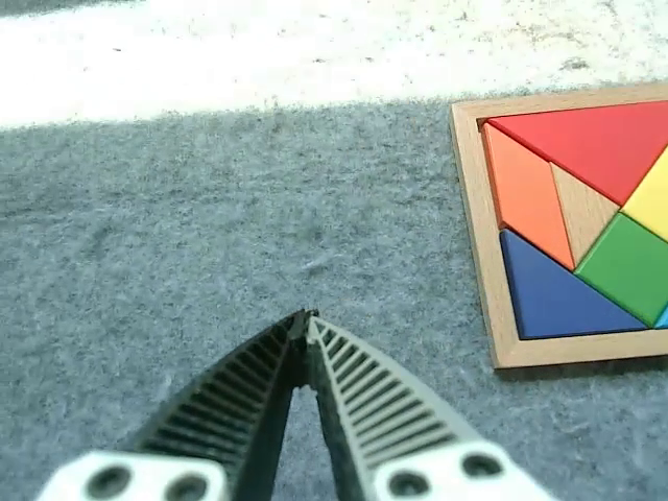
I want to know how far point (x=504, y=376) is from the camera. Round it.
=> 8 inches.
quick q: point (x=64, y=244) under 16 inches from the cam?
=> Yes.
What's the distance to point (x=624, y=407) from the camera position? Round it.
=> 7 inches.
